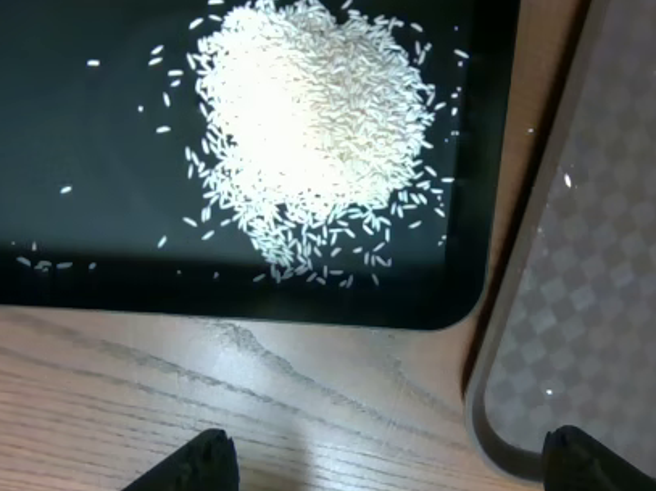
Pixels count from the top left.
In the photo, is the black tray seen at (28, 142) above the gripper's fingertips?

Yes.

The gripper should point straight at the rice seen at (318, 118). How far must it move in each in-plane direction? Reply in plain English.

It needs 3.2 cm to the left and 2.8 cm up.

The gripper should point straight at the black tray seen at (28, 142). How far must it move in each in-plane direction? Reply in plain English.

It needs 16.5 cm to the left and 2.0 cm up.

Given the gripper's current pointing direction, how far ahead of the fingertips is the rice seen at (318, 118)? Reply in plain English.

18.8 cm more.

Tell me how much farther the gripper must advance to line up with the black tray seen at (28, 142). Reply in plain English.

17.0 cm or so.

